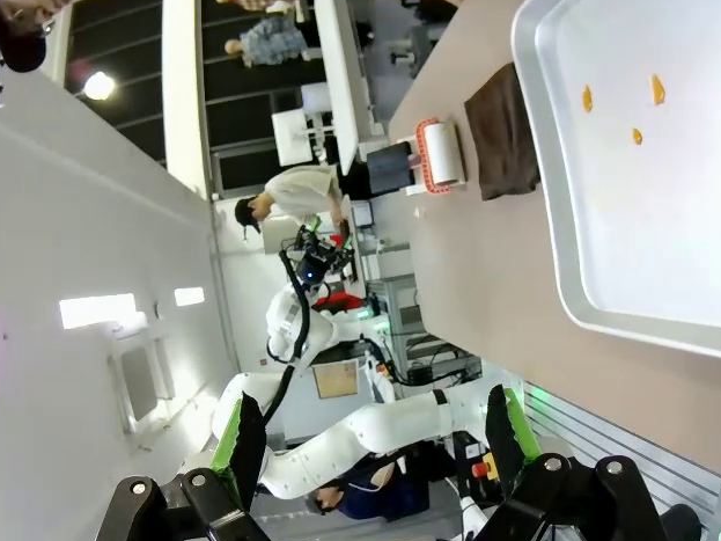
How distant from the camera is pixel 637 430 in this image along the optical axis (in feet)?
1.162

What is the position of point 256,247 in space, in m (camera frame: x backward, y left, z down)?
(-5.573, 1.397, -0.312)

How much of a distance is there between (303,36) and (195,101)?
171.0 centimetres

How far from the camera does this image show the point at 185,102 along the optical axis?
497.8 centimetres

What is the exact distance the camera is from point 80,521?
1.616m

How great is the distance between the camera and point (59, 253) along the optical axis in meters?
2.106

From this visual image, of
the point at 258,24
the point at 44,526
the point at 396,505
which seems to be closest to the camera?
the point at 44,526

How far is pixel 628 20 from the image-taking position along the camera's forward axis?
26.7 centimetres

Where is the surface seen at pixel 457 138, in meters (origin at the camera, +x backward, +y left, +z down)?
(-0.717, -0.173, -0.235)

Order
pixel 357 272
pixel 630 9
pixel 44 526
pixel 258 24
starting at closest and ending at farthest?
pixel 630 9 < pixel 44 526 < pixel 357 272 < pixel 258 24

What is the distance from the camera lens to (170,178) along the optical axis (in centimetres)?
437.4

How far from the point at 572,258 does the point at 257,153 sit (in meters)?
5.583

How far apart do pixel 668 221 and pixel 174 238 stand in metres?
4.608

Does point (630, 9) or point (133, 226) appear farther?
point (133, 226)

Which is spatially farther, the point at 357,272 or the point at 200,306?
the point at 200,306

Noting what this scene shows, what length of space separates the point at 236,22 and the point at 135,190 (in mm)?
3414

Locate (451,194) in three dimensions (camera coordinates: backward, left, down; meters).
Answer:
(-0.808, -0.179, -0.149)

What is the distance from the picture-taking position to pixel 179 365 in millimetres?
3758

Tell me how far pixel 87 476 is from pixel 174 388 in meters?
1.654

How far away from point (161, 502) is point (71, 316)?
104.40 inches

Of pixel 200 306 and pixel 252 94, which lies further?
pixel 252 94

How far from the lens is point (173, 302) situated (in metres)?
3.913

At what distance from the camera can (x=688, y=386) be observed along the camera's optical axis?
0.280 m
